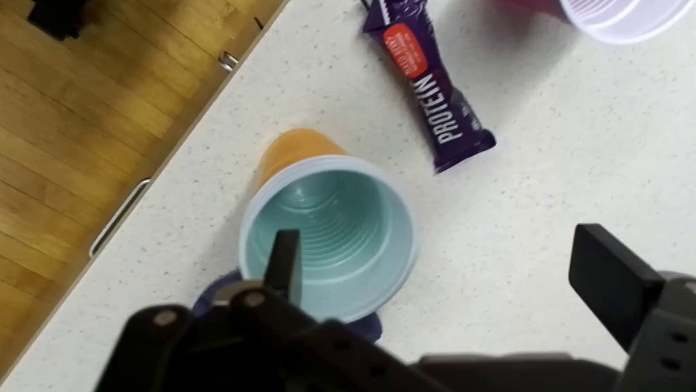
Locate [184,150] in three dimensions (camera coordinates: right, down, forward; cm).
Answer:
(-11.5, -3.2, 35.3)

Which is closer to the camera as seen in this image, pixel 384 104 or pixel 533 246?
pixel 384 104

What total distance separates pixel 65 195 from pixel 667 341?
1.368 metres

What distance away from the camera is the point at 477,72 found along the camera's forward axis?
14.86 inches

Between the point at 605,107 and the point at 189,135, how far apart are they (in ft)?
1.069

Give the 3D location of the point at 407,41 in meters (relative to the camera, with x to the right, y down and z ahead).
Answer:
(0.039, -0.101, 0.331)

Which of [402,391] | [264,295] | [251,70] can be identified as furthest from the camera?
[251,70]

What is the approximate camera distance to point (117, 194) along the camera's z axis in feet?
4.122

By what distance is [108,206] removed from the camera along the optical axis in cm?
126.5

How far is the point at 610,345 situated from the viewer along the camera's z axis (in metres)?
0.521

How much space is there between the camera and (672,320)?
0.099 metres

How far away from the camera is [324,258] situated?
32.5 centimetres

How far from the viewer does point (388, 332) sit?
453 mm

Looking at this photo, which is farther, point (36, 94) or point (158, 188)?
point (36, 94)

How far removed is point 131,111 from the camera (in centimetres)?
118.7

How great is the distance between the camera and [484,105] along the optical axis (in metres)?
0.389

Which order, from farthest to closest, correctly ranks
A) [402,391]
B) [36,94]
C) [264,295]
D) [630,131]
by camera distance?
[36,94]
[630,131]
[264,295]
[402,391]

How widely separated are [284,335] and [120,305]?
33.6 centimetres

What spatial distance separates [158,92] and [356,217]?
3.273ft

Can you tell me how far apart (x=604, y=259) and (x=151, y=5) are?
1178 millimetres

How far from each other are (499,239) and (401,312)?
0.351ft

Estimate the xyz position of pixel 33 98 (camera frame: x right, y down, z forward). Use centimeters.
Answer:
(-71.3, -22.1, 113.6)

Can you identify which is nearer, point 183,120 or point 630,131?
point 630,131
